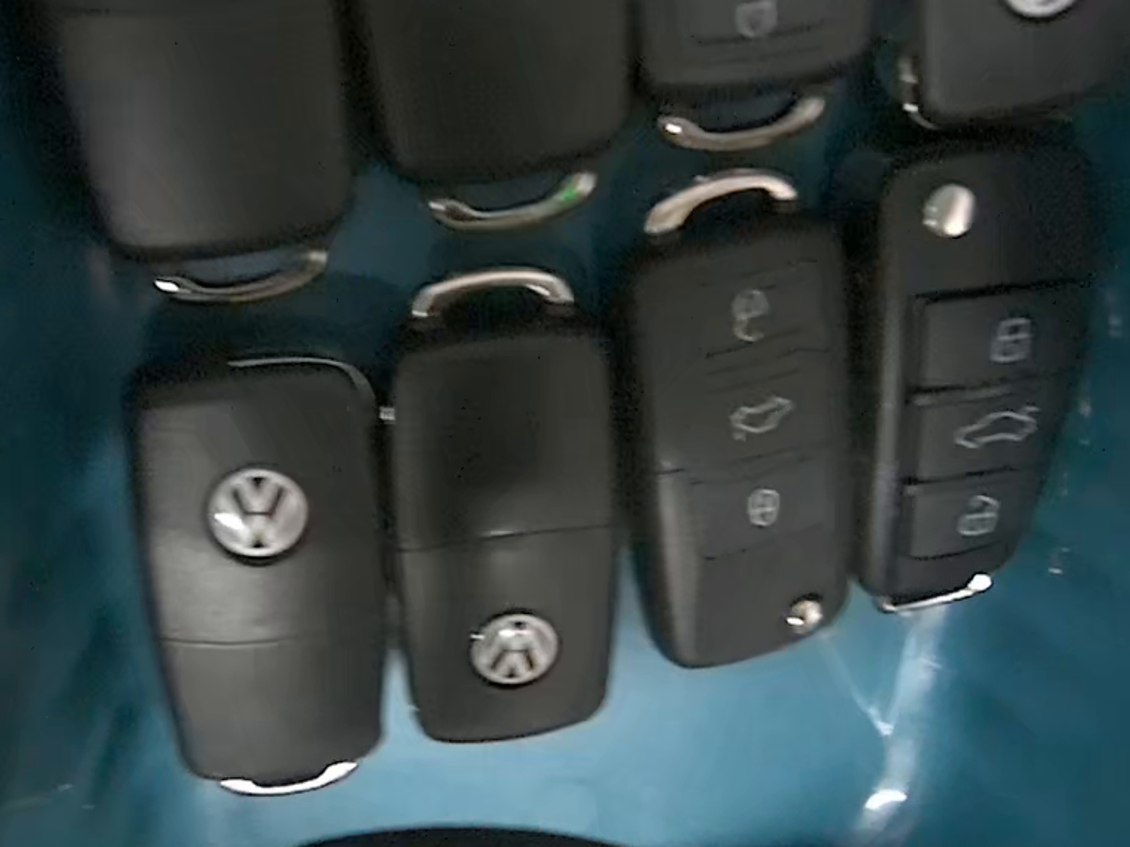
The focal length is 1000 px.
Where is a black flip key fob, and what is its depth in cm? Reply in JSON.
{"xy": [501, 399], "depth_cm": 12.9}
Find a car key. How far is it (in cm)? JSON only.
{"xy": [254, 436], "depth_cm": 12.5}
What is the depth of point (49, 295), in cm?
11.9
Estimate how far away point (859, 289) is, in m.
0.133
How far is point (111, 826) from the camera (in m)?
0.139
